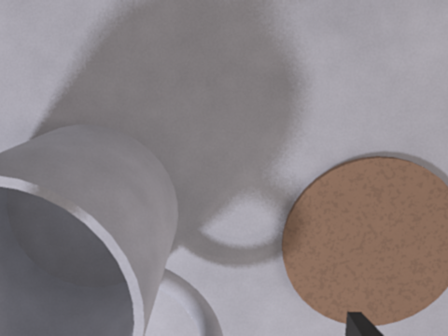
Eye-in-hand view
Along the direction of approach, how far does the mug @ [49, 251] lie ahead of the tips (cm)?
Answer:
9.9 centimetres.
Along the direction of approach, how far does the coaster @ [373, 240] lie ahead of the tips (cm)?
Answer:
9.7 centimetres.
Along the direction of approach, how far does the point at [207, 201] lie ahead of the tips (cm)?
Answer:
10.1 centimetres.
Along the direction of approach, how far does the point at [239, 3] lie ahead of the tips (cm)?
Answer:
9.9 centimetres.
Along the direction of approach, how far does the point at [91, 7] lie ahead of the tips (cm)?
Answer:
10.0 centimetres.
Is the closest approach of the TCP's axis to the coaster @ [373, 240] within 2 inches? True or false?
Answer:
False.
